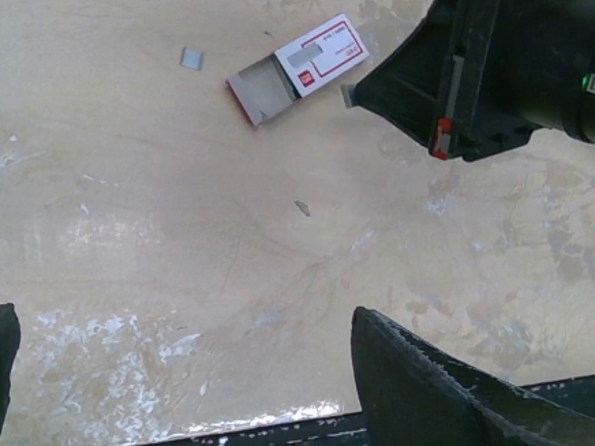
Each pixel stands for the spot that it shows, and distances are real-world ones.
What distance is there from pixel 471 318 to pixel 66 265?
0.298 m

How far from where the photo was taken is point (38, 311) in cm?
32.1

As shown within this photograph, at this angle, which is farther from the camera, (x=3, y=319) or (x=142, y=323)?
(x=142, y=323)

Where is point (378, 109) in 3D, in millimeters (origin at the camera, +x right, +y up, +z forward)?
(44, 64, 341)

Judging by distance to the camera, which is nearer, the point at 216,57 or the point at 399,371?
the point at 399,371

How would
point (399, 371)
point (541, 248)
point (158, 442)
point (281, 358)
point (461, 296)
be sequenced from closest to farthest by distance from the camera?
point (399, 371), point (158, 442), point (281, 358), point (461, 296), point (541, 248)

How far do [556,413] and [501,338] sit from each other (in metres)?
0.405

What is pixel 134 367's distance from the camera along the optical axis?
0.342 metres

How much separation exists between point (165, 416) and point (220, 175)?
0.510ft

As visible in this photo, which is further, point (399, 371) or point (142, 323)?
point (142, 323)

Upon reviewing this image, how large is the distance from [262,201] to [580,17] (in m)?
0.213

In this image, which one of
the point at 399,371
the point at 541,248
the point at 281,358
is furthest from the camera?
the point at 541,248

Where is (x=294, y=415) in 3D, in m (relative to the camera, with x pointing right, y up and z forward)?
(-0.003, -0.125, 0.385)

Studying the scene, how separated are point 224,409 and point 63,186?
0.170m

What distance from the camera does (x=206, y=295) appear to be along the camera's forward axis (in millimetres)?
369

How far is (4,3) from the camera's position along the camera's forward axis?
33.2 centimetres

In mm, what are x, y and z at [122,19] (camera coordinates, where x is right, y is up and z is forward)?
(-113, 131, 365)

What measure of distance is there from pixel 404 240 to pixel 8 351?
1.126 ft

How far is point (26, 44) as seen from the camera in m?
0.335

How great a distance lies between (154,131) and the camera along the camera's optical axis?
36.6 cm

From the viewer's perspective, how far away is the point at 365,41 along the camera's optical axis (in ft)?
1.472

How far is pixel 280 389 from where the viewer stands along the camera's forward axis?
0.384 metres

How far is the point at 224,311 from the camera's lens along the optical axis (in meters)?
0.372
